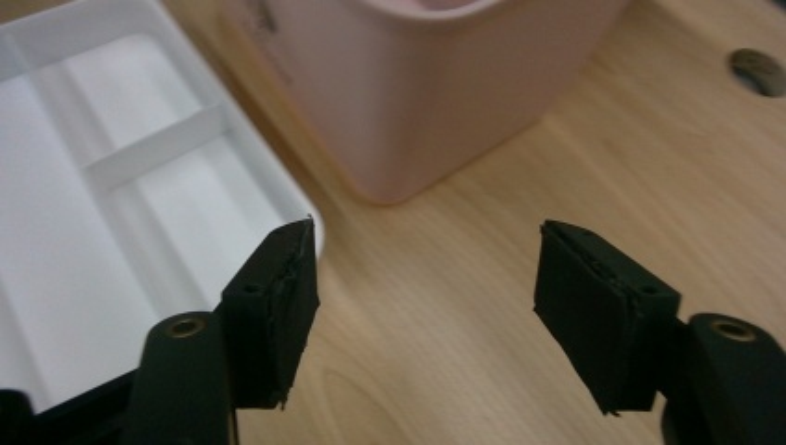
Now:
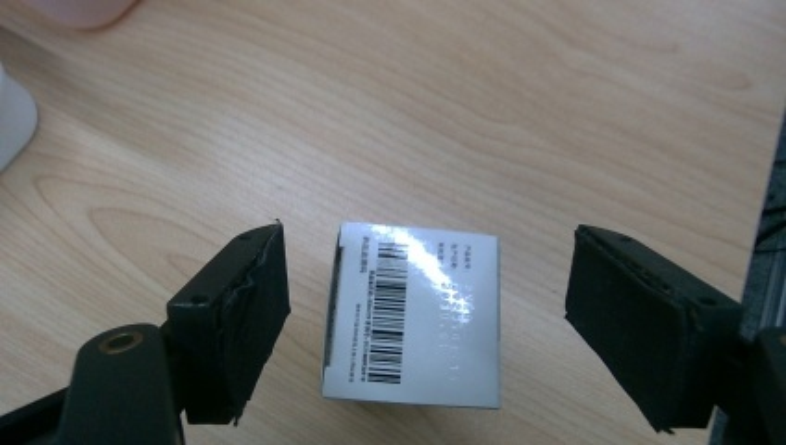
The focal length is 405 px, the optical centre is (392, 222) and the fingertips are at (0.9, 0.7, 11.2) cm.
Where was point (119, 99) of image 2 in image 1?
[377, 273]
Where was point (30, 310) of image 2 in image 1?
out of view
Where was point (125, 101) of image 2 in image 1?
[382, 277]
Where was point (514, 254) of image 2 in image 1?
out of view
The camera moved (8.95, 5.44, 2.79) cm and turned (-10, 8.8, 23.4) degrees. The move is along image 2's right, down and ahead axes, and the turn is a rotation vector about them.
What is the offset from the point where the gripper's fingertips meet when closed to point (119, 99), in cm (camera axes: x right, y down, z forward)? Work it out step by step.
Same point in image 1: (377, 273)
Lens distortion: small
Corrected for the turn = (377, 273) rotated by (10, -8.8, -23.4) degrees = (323, 218)
Disparity in x = 323 - 119 = 204 px
Pixels from centre = 323 - 392 = -69 px
Depth = (focal length * move right - pixels from centre * move ahead) / disparity = (405 * 8.95 - (-69) * 2.79) / 204 = (3624.75 - (-192.51)) / 204 = 3817.26 / 204 = 18.7 cm
Right of the camera: about -12.8 cm
Down from the camera: about -5.7 cm
Offset = (right, down, depth) - fingertips = (-12.8, -5.7, 18.7) - (0.9, 0.7, 11.2) = (-13.7, -6.4, 7.5) cm
Between the fingers? no
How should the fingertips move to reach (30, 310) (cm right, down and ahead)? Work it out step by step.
Same point in image 1: out of view, so can't triangulate
Estimated depth: about 15.4 cm
Right of the camera = (x - centre x) * depth / focal length = (30 - 392) * 15.4 / 405 = -13.8 cm
Down from the camera = (y - centre y) * depth / focal length = (310 - 222) * 15.4 / 405 = 3.3 cm
Offset = (right, down, depth) - fingertips = (-13.8, 3.3, 15.4) - (0.9, 0.7, 11.2) = (-14.7, 2.6, 4.2) cm
Between the fingers? no
